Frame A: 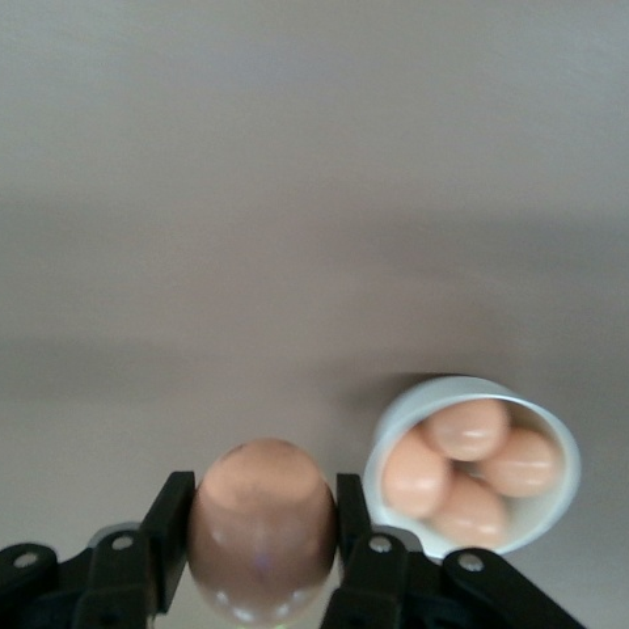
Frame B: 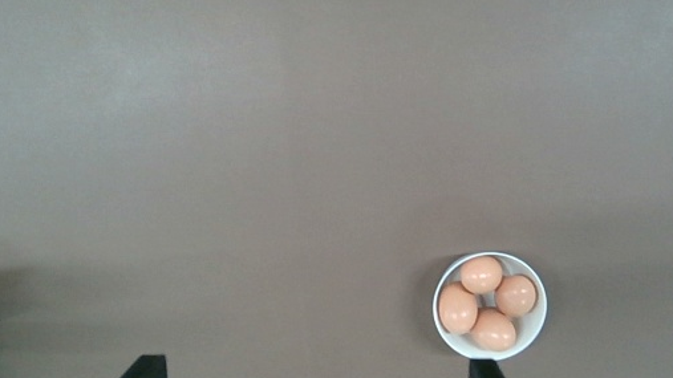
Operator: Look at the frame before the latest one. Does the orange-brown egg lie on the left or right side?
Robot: Right
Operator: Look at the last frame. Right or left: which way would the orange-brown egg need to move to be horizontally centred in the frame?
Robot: Left
